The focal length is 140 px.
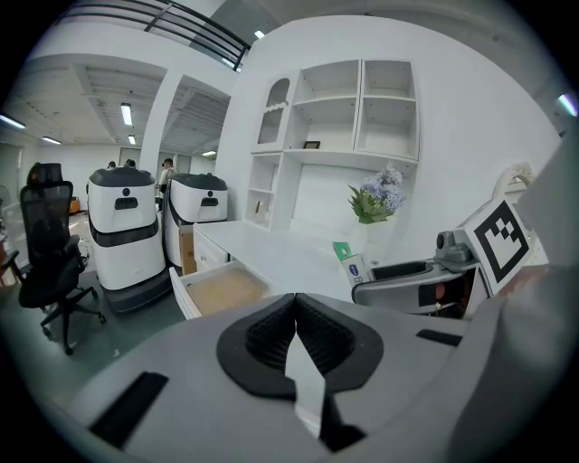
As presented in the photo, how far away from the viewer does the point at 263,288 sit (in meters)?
0.50

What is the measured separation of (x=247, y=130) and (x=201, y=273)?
1.49 m

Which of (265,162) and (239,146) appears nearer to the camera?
(265,162)

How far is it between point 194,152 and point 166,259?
530.7 cm

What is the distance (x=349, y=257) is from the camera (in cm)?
14.2

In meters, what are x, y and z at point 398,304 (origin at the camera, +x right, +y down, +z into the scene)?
(0.097, 0.067, 0.097)

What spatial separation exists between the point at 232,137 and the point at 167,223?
1.22 meters

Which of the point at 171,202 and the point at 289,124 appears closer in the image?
the point at 289,124

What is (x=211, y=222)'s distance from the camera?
1158 mm

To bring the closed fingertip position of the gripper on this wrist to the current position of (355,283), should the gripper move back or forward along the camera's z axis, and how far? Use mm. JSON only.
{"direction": "forward", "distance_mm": 22}

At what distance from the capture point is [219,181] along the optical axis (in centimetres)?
117.0

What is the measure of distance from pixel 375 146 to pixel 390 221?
0.46 metres

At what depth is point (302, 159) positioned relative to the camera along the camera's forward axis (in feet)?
2.78

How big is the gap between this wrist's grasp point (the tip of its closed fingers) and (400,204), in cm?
37.7

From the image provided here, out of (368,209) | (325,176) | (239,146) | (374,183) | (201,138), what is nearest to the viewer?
(374,183)

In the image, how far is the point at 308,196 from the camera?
97.2cm

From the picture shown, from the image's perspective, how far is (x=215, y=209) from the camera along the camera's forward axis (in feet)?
3.84

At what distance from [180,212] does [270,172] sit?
32.46 inches

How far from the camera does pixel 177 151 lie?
4.04m

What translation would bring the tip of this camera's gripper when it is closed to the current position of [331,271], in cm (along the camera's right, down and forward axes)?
(15.1, 10.9, 41.3)

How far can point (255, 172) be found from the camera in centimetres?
93.7

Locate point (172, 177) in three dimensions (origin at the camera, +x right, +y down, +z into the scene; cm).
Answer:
(-107.2, -48.2, 95.4)

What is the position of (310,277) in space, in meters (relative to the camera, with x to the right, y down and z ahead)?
(0.067, 0.164, 0.469)

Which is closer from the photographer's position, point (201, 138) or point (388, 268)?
point (388, 268)

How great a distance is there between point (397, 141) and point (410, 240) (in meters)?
0.61

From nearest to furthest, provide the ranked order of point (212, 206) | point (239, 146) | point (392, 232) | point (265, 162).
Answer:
point (392, 232) < point (265, 162) < point (212, 206) < point (239, 146)

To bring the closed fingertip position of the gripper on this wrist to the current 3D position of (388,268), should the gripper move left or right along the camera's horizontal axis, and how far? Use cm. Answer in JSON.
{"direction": "right", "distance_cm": 13.8}
